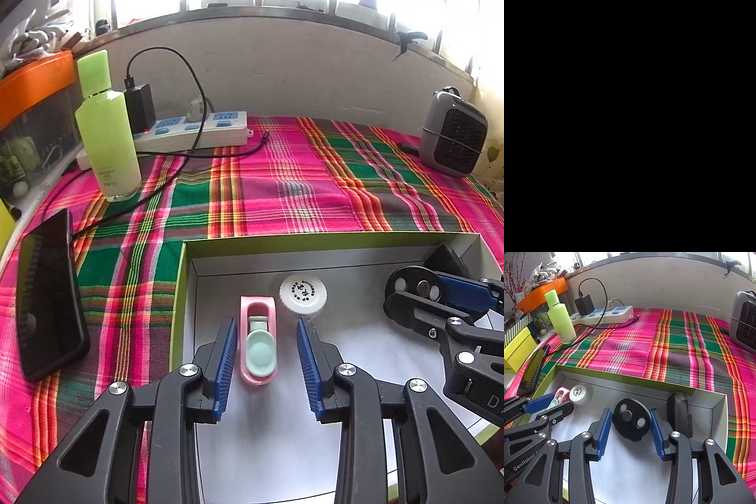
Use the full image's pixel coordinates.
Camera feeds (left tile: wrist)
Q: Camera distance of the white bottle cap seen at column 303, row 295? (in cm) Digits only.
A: 12.6
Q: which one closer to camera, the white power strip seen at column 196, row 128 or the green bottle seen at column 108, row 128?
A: green bottle
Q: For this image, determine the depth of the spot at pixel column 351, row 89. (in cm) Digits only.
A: 38.3
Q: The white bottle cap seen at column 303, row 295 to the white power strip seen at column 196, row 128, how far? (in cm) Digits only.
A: 25.0
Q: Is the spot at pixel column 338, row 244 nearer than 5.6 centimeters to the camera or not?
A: nope
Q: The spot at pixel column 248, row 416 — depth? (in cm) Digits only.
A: 10.2
